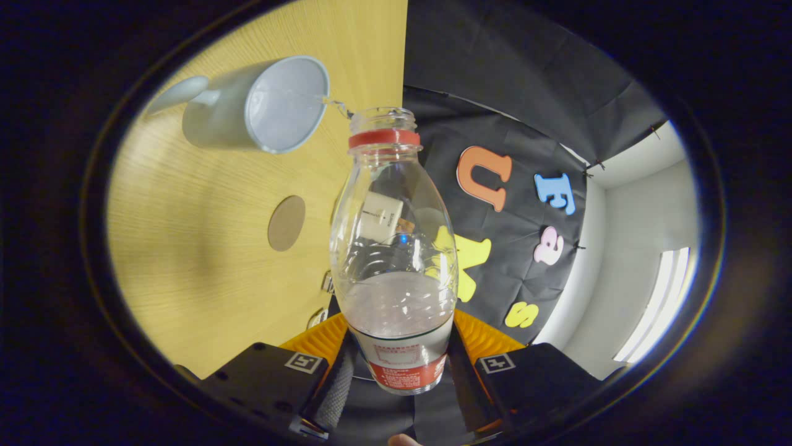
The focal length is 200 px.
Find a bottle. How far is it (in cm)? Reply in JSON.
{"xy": [393, 248], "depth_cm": 8.2}
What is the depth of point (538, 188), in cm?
97.3
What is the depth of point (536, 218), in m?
0.966
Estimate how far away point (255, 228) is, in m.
0.235
